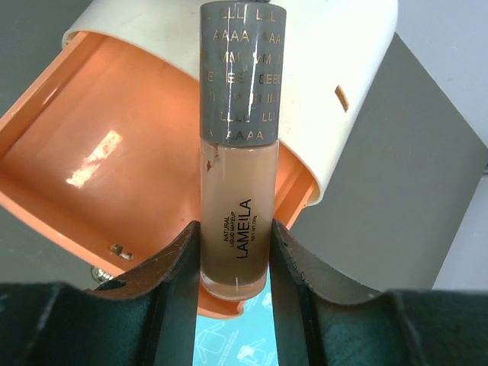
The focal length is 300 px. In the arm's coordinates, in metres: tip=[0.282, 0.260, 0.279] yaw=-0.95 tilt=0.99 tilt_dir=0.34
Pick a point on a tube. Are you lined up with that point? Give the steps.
Tube: pixel (241, 32)
Spot straight below the gripper: (236, 226)
Error right in the picture ~ -0.018 m
Error up in the picture ~ 0.069 m
Picture right, in the arm's axes = (cos(yaw), sin(yaw)) = (cos(-0.95), sin(-0.95)) = (0.582, -0.813)
Picture up, in the arm's axes = (-sin(yaw), cos(yaw)) = (0.813, 0.582)
Move = error right * picture right + error up * picture up = -0.018 * (0.582, -0.813) + 0.069 * (0.813, 0.582) = (0.046, 0.055) m
Target = tip + move = (0.282, 0.260) + (0.046, 0.055) = (0.328, 0.315) m
Length of the move = sqrt(0.046**2 + 0.055**2) = 0.072 m
Lined up (within 0.02 m)? 0.072 >= 0.02, so no
